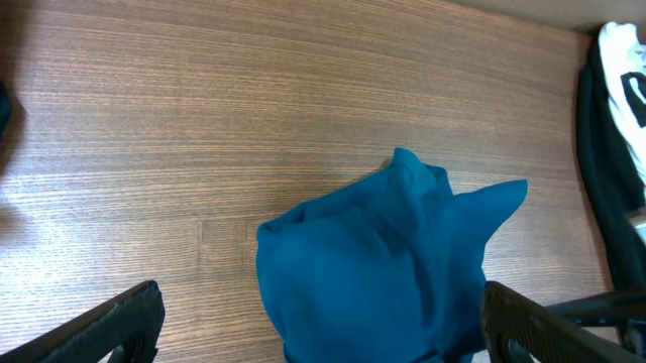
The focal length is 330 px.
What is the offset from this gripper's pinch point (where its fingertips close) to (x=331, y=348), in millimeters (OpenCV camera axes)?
(8, 104, 175)

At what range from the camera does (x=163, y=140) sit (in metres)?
0.280

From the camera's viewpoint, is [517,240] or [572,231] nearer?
[517,240]

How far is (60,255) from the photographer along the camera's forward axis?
241 millimetres

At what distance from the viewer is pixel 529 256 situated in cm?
38.7

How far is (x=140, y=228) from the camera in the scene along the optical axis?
262mm

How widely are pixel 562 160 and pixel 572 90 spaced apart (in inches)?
4.77

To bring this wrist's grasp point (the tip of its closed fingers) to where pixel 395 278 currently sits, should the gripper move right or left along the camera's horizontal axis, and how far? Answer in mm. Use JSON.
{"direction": "right", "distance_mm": 64}

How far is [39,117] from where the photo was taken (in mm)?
254

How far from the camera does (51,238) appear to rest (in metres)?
0.241

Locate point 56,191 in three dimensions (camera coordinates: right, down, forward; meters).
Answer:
(-0.205, 0.006, 0.248)

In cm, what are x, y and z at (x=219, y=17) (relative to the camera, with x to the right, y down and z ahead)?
(-10.2, -16.2, 31.9)

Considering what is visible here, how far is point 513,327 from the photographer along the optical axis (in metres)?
0.079

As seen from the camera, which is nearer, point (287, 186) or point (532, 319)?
point (532, 319)

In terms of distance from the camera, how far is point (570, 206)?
0.427 meters

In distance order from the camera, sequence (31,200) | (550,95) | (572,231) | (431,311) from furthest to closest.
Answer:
(550,95), (572,231), (431,311), (31,200)

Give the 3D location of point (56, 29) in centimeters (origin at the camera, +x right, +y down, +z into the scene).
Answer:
(-22.2, -12.7, 27.0)

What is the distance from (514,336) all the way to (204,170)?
0.855 ft

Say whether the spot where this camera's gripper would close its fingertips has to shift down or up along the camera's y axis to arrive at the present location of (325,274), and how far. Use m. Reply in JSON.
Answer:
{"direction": "down", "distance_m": 0.043}

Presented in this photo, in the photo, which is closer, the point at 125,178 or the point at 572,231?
the point at 125,178

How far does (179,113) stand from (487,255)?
352mm

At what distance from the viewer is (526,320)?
0.242 ft

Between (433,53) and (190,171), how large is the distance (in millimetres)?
314

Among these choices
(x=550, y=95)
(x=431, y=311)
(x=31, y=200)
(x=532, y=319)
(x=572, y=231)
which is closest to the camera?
(x=532, y=319)

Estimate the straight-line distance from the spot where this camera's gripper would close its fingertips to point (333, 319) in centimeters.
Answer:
19.5

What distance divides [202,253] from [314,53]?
0.228 metres

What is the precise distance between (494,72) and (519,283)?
26.8cm
